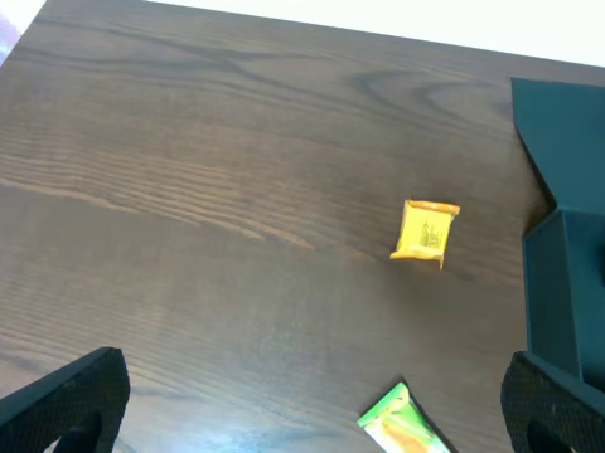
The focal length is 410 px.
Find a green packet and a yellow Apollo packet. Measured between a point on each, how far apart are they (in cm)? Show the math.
Green packet: at (393, 422), depth ≈ 38.2 cm
Yellow Apollo packet: at (427, 215), depth ≈ 45.7 cm
Difference in the image plane ≈ 20.3 cm
Depth difference = 45.7 - 38.2 = 7.5 cm
Total distance = √(difference in the image plane² + depth difference²) = √(20.3² + 7.5²) = 21.6 cm
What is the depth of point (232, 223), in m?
0.49
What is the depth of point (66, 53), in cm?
60.3
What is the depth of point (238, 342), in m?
0.43
